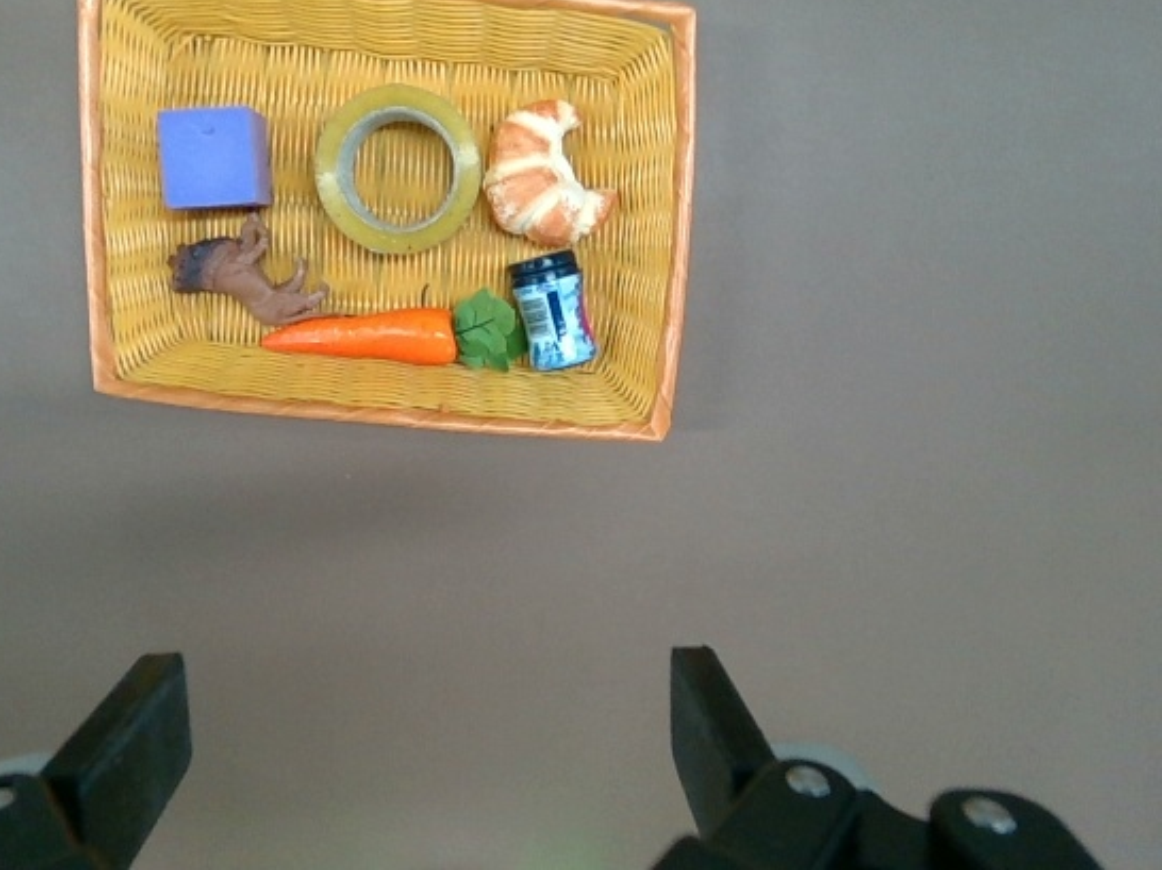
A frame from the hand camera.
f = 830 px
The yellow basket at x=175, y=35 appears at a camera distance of 57.1cm.
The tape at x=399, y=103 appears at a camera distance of 55.4cm.
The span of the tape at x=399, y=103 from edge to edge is 11.1cm.
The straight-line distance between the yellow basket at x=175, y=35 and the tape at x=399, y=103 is 16.8cm.
